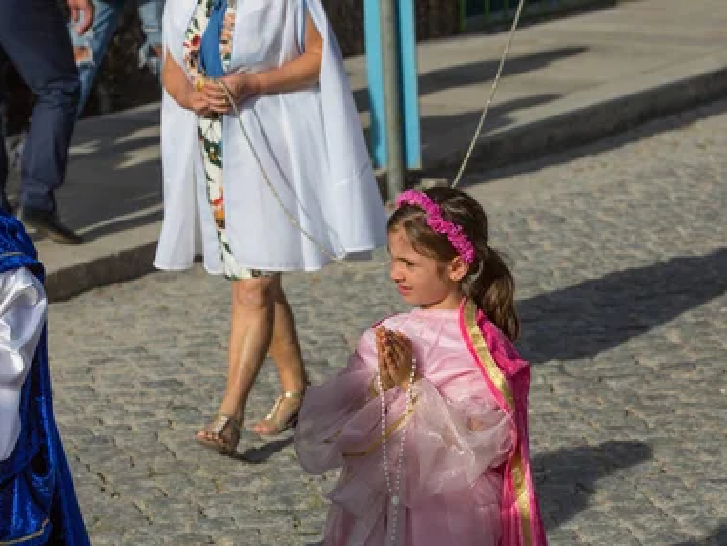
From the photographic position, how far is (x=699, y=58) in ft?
58.0

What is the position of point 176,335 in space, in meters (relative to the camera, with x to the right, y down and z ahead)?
(-0.68, 0.23, 10.40)

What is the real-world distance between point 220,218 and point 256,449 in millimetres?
703

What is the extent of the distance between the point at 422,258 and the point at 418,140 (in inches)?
306

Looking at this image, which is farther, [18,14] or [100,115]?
[100,115]

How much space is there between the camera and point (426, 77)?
17308 mm

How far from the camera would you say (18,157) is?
13.5 meters

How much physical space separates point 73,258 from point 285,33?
3215mm

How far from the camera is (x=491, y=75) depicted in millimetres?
17267

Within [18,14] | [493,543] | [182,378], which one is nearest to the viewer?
[493,543]

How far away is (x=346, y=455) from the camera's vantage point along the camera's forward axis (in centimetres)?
587

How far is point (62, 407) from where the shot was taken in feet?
30.2

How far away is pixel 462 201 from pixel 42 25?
6008mm

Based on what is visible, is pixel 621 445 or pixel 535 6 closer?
pixel 621 445

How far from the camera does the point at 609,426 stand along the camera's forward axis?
28.6 ft

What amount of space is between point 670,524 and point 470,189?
629 cm

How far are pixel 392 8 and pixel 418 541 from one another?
7.66 meters

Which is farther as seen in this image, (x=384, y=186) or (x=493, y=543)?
(x=384, y=186)

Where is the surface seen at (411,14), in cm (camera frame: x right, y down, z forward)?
(22, -121, 1337)

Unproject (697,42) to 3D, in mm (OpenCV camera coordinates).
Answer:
(2177, -1499, 18636)

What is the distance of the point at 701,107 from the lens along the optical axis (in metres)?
16.7

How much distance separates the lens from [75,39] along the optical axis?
13.6m

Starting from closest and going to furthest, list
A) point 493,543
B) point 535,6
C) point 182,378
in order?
point 493,543 < point 182,378 < point 535,6
